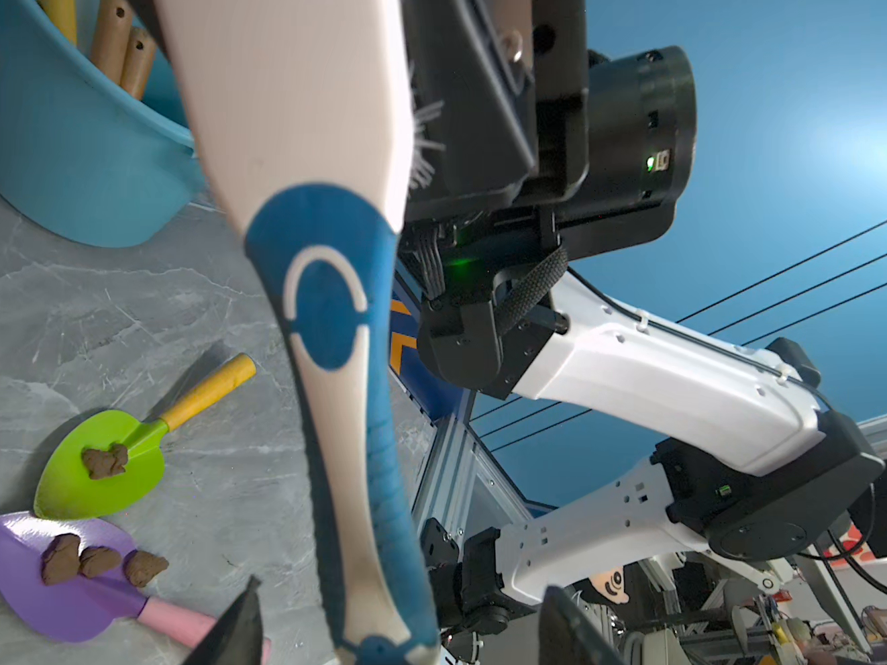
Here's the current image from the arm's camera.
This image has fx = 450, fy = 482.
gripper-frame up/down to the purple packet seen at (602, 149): not visible
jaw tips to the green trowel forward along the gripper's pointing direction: 7.5in
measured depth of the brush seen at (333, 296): 2.8in
